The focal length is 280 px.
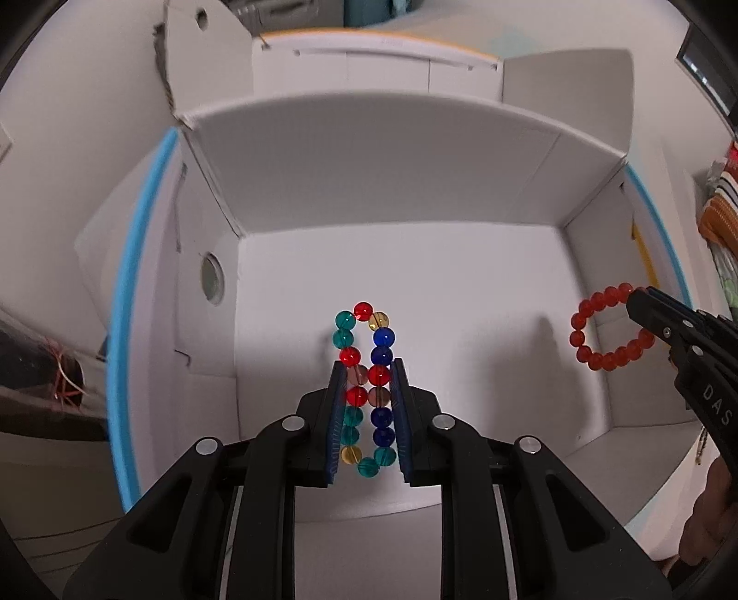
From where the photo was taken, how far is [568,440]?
177mm

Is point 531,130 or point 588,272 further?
point 588,272

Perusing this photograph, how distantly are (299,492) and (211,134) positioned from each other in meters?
0.226

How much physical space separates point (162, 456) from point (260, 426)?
96 mm

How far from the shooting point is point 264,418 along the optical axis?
6.75 inches

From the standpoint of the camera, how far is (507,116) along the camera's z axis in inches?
5.08

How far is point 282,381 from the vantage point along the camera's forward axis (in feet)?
0.594

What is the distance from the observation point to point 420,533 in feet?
0.493

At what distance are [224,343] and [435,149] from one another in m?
0.184

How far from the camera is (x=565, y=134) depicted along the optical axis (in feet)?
0.444

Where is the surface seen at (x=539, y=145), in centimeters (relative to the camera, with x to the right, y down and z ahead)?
(12.1, -11.0, 14.8)

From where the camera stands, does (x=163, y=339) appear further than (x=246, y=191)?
No

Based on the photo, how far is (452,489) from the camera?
0.163 feet

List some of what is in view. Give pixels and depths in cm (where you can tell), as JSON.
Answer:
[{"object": "open white box", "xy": [415, 153], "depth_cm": 15.9}, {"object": "red bracelet", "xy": [578, 331]}, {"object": "multicoloured glass-bead bracelet", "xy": [364, 311]}]

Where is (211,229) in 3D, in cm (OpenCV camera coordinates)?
(-10.0, -4.7, 15.8)

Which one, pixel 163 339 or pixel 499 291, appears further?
pixel 499 291

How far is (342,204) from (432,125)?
0.088m

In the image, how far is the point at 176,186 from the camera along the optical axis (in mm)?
108
